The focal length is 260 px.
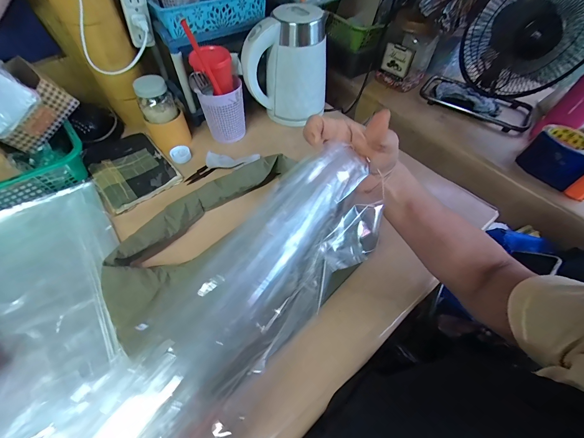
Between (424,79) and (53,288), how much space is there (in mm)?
1041

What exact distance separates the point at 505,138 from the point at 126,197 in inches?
36.91

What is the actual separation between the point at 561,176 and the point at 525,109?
0.999ft

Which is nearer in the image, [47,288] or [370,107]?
[47,288]

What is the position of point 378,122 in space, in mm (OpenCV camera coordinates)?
(78, -86, 234)

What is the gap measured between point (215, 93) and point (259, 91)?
118 millimetres

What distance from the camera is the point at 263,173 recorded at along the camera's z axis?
504 millimetres

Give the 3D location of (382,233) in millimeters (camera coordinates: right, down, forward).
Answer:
(137, 22, 396)

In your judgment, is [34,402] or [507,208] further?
[507,208]

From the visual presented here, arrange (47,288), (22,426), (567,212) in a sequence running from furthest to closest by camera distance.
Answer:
(567,212) → (47,288) → (22,426)

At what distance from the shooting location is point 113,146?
0.604m

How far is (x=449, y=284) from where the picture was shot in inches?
14.17

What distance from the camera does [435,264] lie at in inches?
13.94

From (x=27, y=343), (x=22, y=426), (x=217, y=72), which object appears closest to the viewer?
(x=22, y=426)

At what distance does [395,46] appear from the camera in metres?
0.735

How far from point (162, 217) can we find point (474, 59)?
79.2 cm

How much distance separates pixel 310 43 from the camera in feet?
1.799

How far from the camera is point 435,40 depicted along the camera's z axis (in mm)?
708

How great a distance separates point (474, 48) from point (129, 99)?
0.808 metres

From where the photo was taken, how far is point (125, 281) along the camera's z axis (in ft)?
1.187

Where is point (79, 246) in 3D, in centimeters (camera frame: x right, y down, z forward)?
(-35.6, 4.6, 43.6)

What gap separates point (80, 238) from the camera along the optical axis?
0.443 metres

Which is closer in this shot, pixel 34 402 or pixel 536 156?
pixel 34 402
